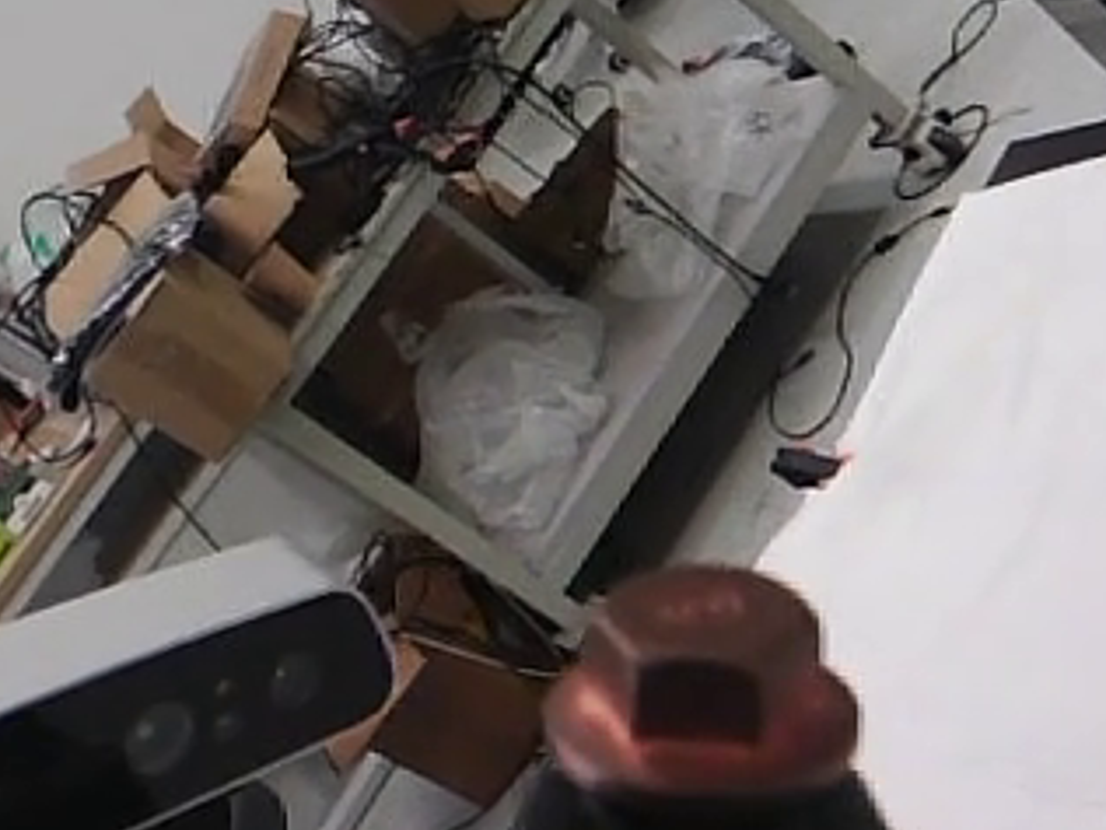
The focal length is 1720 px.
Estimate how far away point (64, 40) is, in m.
3.979
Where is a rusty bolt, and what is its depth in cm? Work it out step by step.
Position in the image: (694, 695)
Opposite edges: (701, 569), (701, 796)
Apparent size = 796 − 569 = 227 px
Physical size ≈ 1.5 cm
Depth = focal length × physical size / apparent size = 1720 × 1.5 / 227 = 11.4 cm
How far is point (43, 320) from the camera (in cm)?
305.4
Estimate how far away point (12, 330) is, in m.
3.466
